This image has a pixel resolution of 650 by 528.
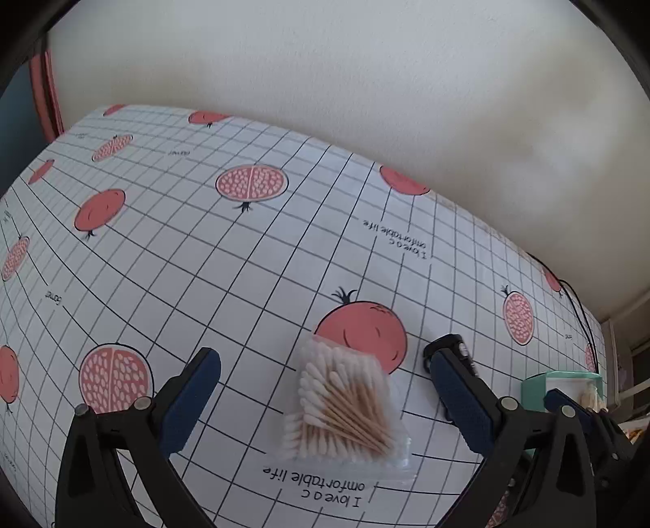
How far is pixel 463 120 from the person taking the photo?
0.246 meters

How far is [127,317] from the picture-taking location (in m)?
0.141

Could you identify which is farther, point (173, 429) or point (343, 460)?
point (343, 460)

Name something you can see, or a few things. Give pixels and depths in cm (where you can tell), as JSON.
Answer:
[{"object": "toy car", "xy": [451, 345]}, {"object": "white wall", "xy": [325, 73], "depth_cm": 26.2}]

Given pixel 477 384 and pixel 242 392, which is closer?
pixel 477 384

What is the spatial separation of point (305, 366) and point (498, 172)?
0.366 metres

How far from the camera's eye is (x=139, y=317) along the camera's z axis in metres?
0.144

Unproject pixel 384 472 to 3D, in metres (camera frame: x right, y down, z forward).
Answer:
(0.041, 0.130, 0.127)

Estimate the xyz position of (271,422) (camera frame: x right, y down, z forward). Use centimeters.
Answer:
(-3.2, 8.8, 13.4)

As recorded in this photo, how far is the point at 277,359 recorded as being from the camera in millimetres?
154

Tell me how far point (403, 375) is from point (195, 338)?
148 mm

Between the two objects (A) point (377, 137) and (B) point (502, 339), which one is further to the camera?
(A) point (377, 137)

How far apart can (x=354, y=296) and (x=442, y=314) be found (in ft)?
0.270

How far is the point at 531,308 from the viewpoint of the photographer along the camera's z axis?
0.755 ft

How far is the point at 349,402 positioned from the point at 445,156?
0.343 m

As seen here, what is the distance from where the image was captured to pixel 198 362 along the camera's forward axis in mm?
90

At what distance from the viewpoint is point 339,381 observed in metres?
0.127

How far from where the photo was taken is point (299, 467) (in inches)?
4.80
